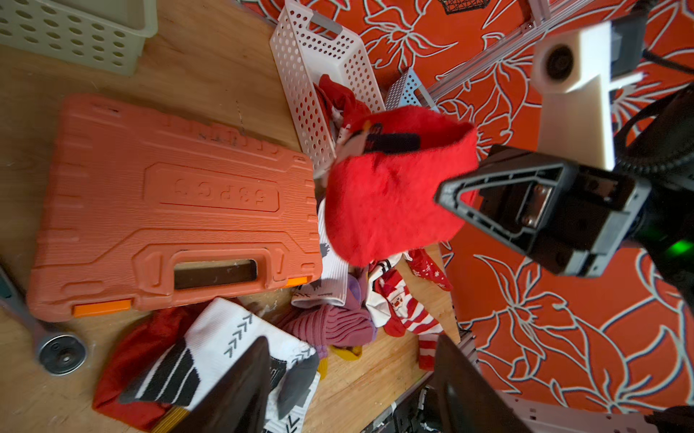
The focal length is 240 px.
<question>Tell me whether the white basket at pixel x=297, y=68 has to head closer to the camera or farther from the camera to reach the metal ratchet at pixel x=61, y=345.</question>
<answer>closer</answer>
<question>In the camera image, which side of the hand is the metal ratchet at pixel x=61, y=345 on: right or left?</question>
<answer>left</answer>
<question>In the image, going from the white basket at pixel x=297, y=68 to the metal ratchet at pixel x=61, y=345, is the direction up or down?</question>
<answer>down</answer>
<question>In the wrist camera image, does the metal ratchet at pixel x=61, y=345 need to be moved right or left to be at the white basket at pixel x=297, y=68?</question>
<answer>right</answer>
